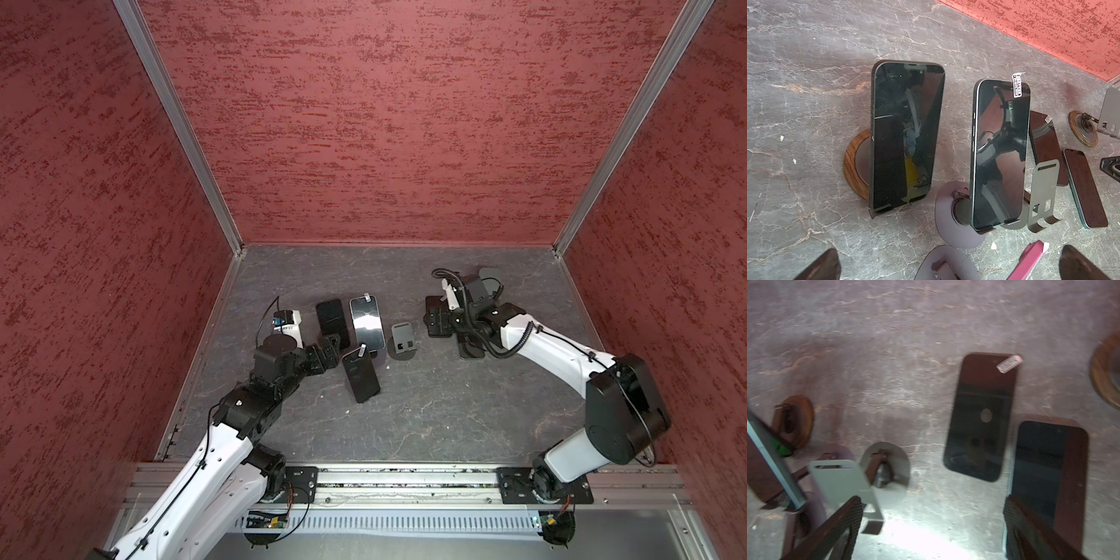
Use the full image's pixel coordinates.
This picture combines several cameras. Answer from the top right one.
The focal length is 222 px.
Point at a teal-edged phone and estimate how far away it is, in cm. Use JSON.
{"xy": [1083, 187], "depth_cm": 44.1}
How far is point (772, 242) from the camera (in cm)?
20.6
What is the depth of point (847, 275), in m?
0.22
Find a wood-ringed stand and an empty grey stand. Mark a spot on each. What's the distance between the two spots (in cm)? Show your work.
Wood-ringed stand: pixel (855, 168), depth ≈ 26.1 cm
Empty grey stand: pixel (1043, 197), depth ≈ 28.6 cm
Difference across the image ≈ 23.4 cm
Depth difference = 28.6 − 26.1 = 2.5 cm
Total distance = √(difference across the image² + depth difference²) = √(23.4² + 2.5²) = 23.5 cm
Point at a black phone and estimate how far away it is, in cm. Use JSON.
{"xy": [906, 135], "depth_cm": 21.8}
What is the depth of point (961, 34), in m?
0.49
